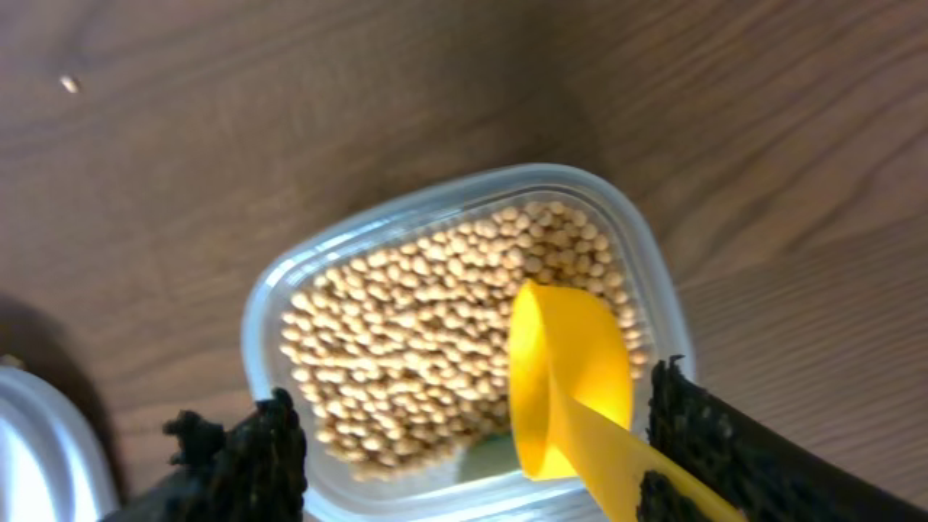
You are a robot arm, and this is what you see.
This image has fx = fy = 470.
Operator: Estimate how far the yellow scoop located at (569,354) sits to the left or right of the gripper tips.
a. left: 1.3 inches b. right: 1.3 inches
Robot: b. right: 1.3 inches
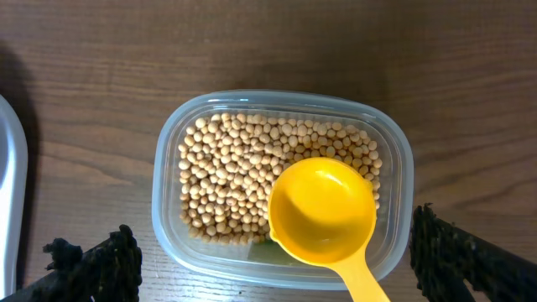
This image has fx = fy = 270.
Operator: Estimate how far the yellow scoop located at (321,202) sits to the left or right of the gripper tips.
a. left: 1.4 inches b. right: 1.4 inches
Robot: b. right: 1.4 inches
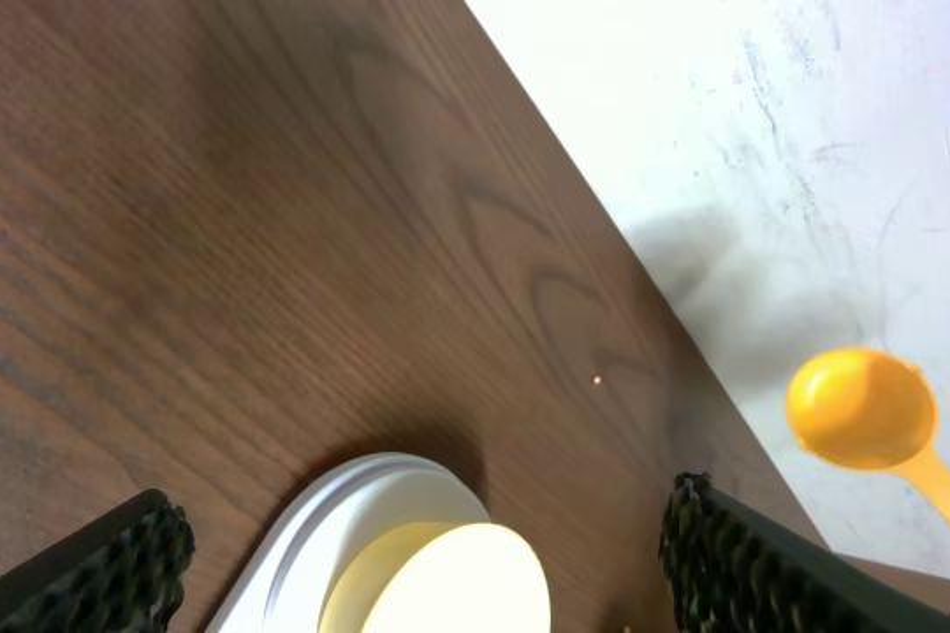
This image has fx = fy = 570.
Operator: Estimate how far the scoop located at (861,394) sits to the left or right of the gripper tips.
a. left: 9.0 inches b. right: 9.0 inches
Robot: b. right: 9.0 inches
